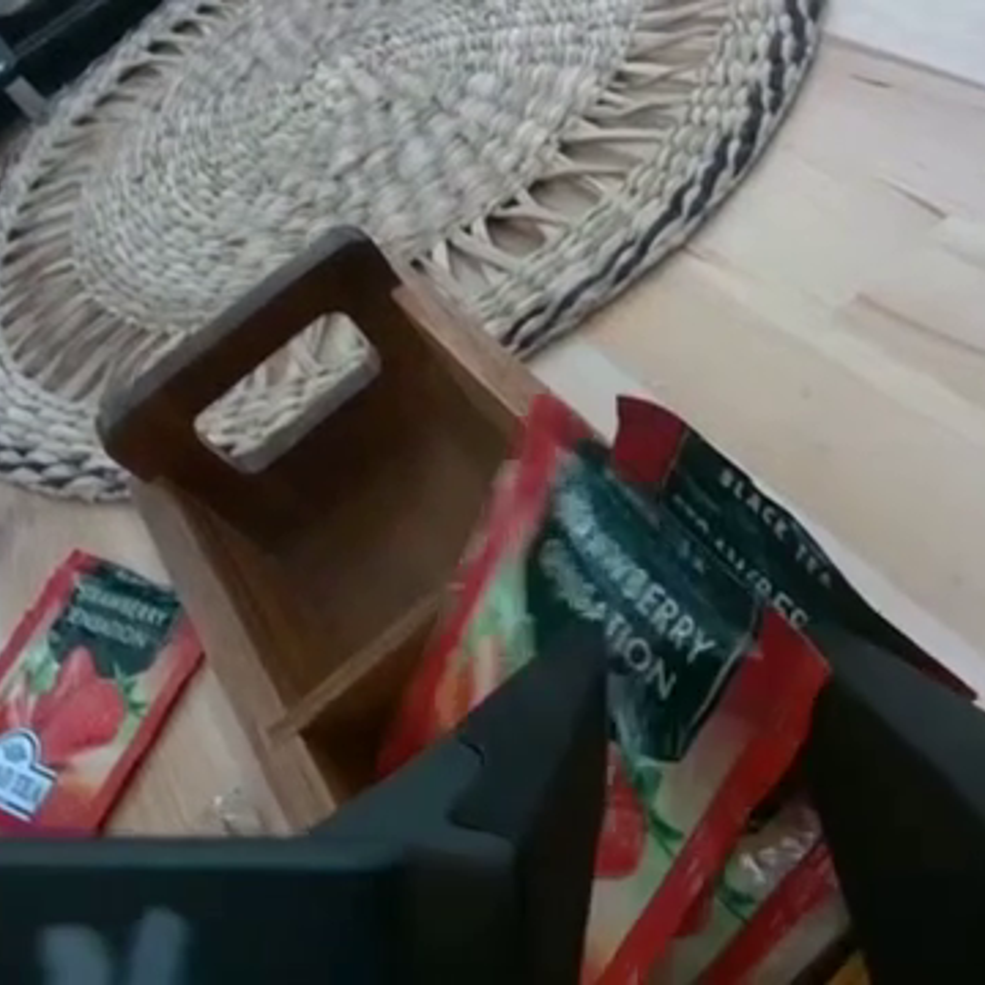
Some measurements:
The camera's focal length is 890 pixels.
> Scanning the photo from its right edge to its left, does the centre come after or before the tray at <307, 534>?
before
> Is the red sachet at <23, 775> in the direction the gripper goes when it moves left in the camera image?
yes
